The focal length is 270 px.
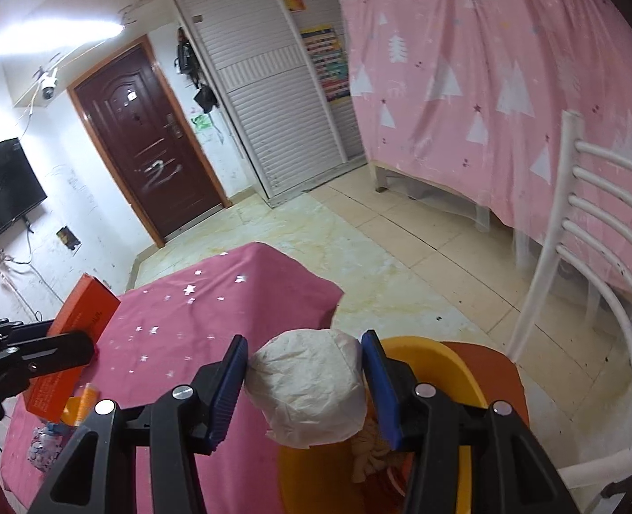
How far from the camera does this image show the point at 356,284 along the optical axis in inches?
51.12

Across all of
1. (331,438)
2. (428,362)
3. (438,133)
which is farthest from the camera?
(438,133)

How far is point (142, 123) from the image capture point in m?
1.956

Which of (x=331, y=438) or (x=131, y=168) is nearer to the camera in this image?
(x=331, y=438)

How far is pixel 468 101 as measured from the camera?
90.7 cm

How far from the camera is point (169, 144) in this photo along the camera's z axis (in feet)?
7.126

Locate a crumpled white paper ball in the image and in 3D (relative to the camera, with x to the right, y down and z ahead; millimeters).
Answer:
(308, 392), at (-2, 49, 90)

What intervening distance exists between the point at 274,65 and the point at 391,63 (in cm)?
99.5

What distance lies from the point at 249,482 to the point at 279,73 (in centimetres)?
226.0

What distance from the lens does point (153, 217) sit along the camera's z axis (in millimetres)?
2395

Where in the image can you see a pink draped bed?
(501, 89)

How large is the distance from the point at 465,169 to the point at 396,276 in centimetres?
61.7

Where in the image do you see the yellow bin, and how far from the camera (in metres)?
(328, 489), 0.286 metres

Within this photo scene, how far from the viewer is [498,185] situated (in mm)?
932

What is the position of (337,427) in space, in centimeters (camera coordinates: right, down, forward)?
(0.8, 6.0, 8.3)

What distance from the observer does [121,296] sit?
0.347 meters

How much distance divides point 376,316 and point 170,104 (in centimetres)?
248.9

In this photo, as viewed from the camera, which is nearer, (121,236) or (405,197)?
(405,197)

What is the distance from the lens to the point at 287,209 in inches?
85.40

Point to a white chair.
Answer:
(572,142)

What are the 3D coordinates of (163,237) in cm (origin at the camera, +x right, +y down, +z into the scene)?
(-158.9, -21.9, 253.8)
